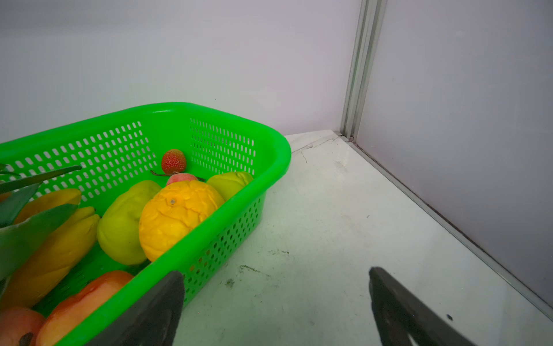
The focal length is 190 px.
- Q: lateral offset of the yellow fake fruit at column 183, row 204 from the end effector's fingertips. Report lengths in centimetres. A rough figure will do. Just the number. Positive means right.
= -7
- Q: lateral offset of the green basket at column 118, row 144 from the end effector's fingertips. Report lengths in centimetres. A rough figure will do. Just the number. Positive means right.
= -21
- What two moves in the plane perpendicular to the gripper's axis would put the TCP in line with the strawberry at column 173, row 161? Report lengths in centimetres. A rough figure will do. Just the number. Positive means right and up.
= [-15, -4]
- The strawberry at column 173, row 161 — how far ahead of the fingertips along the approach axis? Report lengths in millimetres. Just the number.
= 212
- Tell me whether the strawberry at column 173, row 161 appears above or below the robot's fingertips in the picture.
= above
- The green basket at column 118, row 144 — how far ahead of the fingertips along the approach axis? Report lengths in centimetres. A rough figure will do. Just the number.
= 20
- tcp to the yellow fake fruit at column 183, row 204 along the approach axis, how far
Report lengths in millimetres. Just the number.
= 58
